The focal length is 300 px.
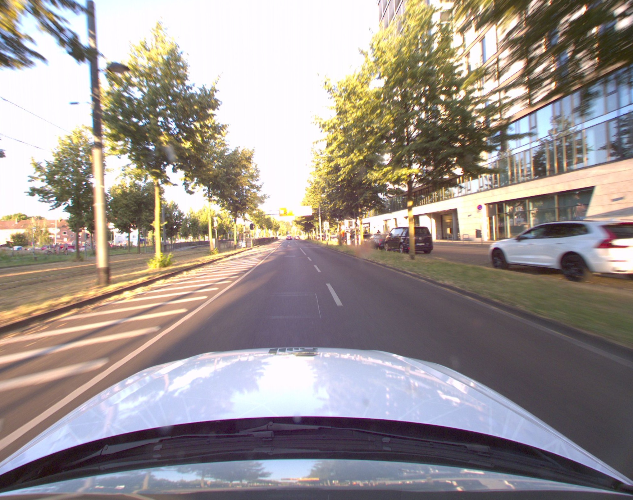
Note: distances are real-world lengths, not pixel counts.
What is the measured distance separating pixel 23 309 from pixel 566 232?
1320 cm

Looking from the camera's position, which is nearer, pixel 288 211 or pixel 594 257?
pixel 594 257

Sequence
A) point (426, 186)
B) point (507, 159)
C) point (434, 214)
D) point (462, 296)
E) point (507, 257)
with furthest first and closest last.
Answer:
point (434, 214) > point (507, 159) > point (426, 186) > point (507, 257) > point (462, 296)

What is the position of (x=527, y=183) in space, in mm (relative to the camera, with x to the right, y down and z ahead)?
(16274, -5201, 24948)

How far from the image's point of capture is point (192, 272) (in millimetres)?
12607

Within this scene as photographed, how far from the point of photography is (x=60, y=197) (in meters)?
19.8

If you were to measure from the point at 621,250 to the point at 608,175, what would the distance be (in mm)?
15339

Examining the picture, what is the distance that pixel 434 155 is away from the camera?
12415 millimetres

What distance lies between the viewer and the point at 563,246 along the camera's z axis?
29.3ft

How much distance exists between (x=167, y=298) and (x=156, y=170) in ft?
21.1

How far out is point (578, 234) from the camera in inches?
342

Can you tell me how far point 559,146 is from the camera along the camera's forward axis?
908 inches

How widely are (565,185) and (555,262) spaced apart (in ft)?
54.5

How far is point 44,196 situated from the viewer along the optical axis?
2101cm

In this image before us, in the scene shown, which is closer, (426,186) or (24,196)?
(426,186)

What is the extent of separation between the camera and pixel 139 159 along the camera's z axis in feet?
35.0

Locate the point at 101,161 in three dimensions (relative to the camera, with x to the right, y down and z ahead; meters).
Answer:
(-6.66, -2.70, 8.59)

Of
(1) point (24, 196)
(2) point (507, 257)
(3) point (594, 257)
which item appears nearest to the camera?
(3) point (594, 257)

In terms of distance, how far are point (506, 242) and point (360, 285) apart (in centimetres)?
603

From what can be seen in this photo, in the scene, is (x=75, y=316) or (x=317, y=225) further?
(x=317, y=225)

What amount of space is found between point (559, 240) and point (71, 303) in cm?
1256

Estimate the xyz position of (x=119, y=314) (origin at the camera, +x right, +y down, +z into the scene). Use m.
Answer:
(-4.04, 1.30, 5.85)

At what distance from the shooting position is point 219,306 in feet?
20.8
